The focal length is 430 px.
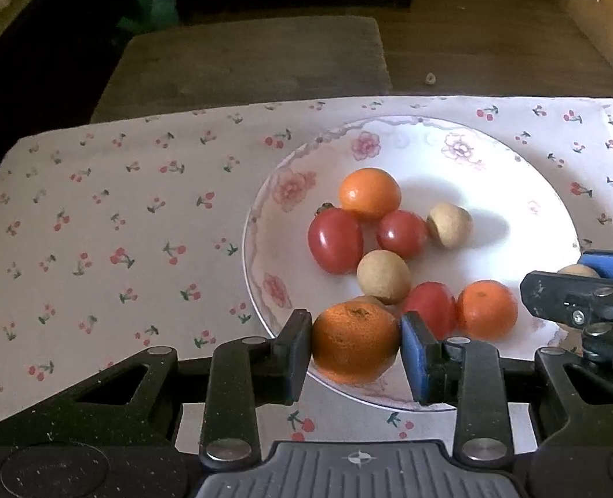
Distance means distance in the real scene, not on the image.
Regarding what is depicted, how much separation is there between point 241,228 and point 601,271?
20.8cm

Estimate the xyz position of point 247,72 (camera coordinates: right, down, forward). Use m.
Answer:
(-0.057, -0.162, 0.376)

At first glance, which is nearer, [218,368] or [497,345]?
[218,368]

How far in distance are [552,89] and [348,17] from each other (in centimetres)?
56.3

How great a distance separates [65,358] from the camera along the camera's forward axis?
22.9cm

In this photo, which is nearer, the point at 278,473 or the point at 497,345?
the point at 278,473

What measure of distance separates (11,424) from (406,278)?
191 millimetres

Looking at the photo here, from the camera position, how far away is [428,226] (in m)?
0.242

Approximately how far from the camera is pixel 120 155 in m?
0.315

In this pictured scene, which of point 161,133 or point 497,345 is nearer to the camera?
point 497,345

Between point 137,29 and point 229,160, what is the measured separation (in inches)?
25.40

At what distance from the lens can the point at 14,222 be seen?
0.286m

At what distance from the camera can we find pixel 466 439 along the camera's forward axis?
0.205 feet

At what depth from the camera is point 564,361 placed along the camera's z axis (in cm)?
8.6

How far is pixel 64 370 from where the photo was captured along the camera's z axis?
0.225m

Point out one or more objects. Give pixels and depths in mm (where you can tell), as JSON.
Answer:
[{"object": "tan fruit", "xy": [575, 271]}, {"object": "white flowered plate", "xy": [523, 201], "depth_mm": 244}, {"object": "cherry-print cloth", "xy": [88, 235], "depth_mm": 278}]

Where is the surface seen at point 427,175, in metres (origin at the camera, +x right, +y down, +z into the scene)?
(0.079, -0.048, 0.275)

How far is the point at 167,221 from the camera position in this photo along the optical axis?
28.1 cm
